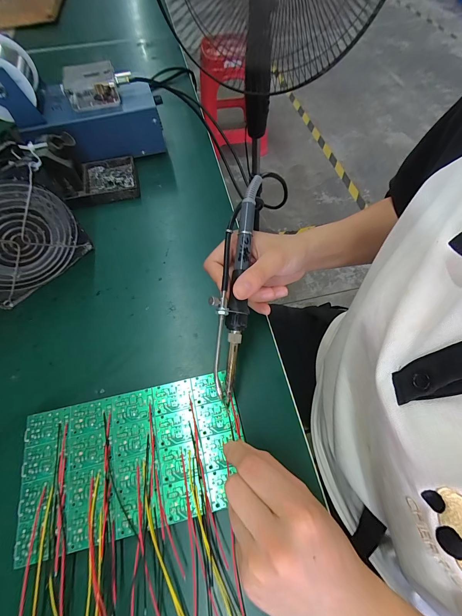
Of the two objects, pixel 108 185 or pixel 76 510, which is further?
pixel 108 185

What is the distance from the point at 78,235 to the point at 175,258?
0.113m

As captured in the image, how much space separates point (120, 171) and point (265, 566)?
0.473 meters

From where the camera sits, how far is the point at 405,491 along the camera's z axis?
0.629 feet

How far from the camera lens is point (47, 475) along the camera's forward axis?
0.223 metres

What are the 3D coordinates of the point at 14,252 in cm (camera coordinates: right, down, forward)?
(-21.5, -5.5, 28.3)

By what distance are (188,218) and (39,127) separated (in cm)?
22.0

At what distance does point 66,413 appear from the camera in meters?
0.244

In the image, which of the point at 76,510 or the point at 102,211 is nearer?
the point at 76,510

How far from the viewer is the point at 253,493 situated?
0.587ft

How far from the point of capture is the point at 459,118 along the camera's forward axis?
21.7 cm

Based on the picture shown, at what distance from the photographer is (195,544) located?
206 millimetres

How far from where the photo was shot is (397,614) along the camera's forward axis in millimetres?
175

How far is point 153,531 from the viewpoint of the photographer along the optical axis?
8.08 inches

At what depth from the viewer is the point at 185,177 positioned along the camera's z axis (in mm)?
435

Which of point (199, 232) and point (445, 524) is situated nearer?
point (445, 524)

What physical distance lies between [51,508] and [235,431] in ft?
0.483

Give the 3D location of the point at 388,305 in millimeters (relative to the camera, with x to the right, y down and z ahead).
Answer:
(117, -2, 212)

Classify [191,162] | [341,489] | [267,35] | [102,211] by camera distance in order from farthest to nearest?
[267,35]
[191,162]
[102,211]
[341,489]

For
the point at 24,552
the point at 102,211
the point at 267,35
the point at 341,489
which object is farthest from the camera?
the point at 267,35

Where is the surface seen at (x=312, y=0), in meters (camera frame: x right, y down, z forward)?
(0.135, -0.506, 0.470)

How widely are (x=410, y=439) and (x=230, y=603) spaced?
166 millimetres

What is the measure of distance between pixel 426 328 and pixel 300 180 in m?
1.727
